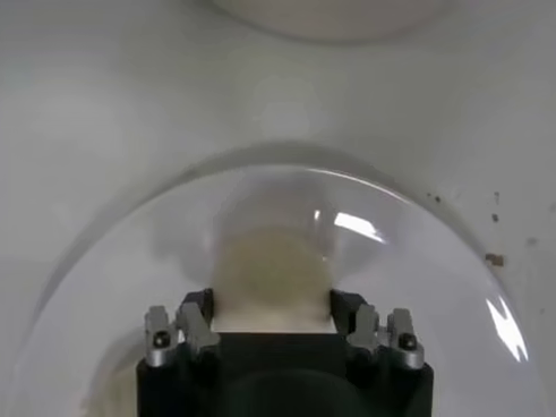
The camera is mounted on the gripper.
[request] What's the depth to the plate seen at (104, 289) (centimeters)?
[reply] 21.7 centimeters
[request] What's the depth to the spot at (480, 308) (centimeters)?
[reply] 25.5 centimeters
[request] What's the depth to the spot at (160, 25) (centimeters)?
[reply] 26.0 centimeters
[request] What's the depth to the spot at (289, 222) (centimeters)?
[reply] 24.2 centimeters
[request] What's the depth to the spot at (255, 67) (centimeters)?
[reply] 26.6 centimeters
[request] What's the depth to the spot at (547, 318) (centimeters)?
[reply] 27.1 centimeters
